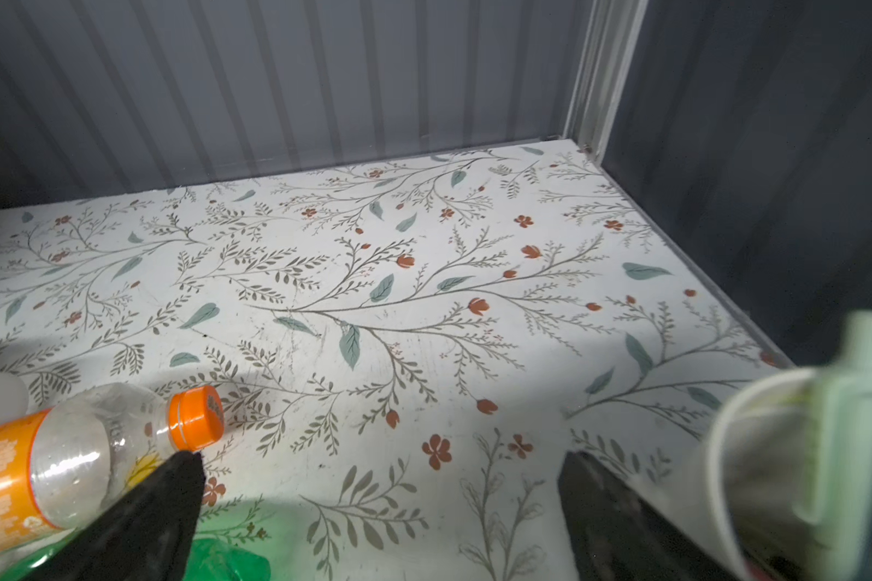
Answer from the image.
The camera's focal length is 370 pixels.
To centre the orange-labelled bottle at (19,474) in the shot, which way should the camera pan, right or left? Left.
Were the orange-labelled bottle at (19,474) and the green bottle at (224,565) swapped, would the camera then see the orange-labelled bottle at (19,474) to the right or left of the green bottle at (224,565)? Right.
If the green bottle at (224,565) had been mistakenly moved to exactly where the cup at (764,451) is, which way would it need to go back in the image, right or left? Left.
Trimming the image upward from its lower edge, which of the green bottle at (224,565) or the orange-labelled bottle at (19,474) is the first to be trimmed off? The green bottle.
